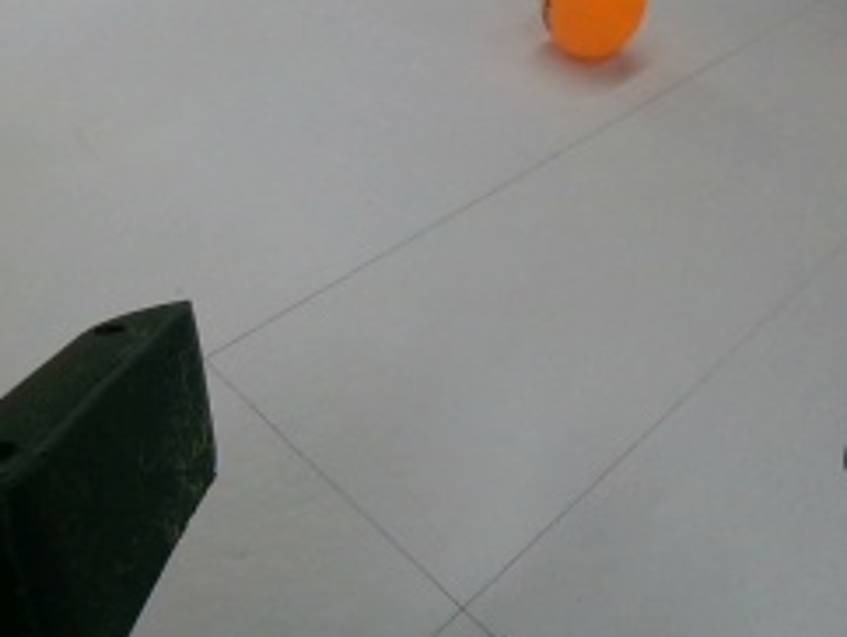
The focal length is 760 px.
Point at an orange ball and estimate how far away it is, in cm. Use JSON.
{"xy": [600, 29], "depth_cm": 28.0}
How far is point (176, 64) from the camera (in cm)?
27.9
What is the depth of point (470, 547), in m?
0.161
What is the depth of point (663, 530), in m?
0.167
